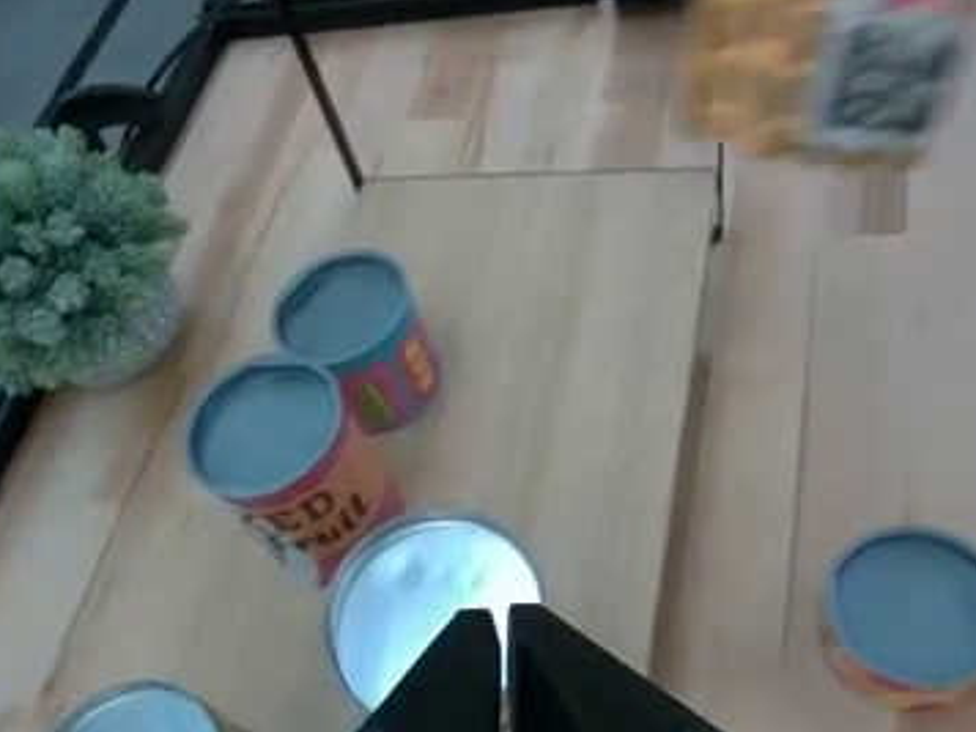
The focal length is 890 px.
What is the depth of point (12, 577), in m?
0.506
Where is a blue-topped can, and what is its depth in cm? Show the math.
Location: (919, 601)
Endpoints: (919, 527), (919, 705)
Span in the image = 705 - 527 = 178 px
Actual span ~ 6.9 cm
Depth = focal length * actual span / span in the image = 890 * 6.9 / 178 = 34.5 cm
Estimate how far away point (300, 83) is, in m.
0.667
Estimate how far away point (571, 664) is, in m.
0.086
